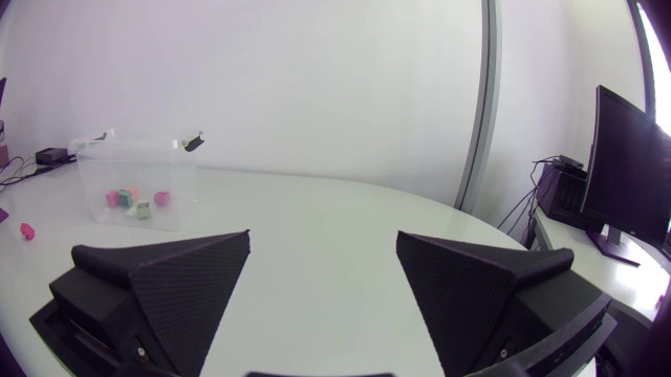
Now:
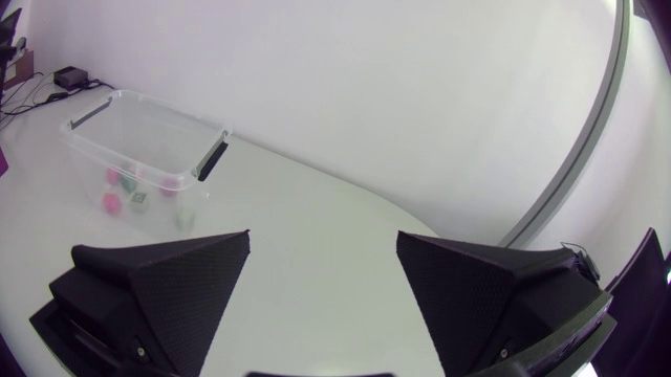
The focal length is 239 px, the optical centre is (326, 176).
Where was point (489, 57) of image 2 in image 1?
[385, 35]
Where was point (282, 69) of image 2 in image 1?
[232, 99]
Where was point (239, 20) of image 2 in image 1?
[190, 71]
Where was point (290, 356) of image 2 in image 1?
[292, 283]
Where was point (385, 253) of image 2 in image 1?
[359, 207]
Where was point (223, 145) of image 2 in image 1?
[200, 139]
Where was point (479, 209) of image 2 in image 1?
[438, 162]
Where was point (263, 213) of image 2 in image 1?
[244, 201]
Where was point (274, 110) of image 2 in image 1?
[233, 134]
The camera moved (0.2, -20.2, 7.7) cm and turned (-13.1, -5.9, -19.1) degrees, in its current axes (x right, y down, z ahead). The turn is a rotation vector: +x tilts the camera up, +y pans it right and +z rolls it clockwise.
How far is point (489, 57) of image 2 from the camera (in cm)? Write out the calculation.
Same point in image 1: (385, 35)
Lens distortion: too large to triangulate
Estimated depth ~ 47.5 cm
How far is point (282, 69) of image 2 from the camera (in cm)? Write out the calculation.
Same point in image 1: (232, 99)
Lens distortion: too large to triangulate
Estimated depth ~ 57.4 cm
